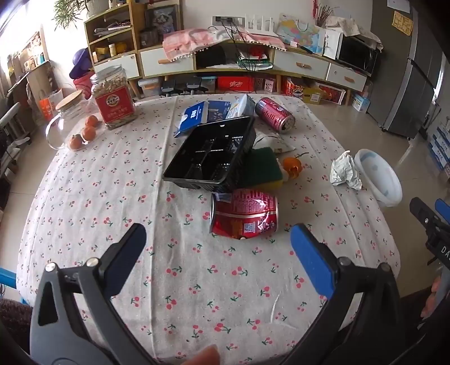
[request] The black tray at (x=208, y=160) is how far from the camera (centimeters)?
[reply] In camera coordinates, the black tray at (x=208, y=160) has a depth of 23.1 cm.
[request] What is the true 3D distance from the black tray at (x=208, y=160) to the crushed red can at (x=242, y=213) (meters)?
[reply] From the black tray at (x=208, y=160) to the crushed red can at (x=242, y=213) it is 0.083 m.
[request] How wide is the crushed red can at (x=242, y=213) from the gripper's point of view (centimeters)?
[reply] The real width of the crushed red can at (x=242, y=213) is roughly 7.7 cm.
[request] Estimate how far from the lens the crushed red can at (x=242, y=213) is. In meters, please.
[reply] In camera coordinates, the crushed red can at (x=242, y=213) has a depth of 0.205 m.
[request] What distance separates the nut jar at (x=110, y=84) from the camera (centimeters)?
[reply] Measured from the camera, the nut jar at (x=110, y=84) is 29.7 cm away.
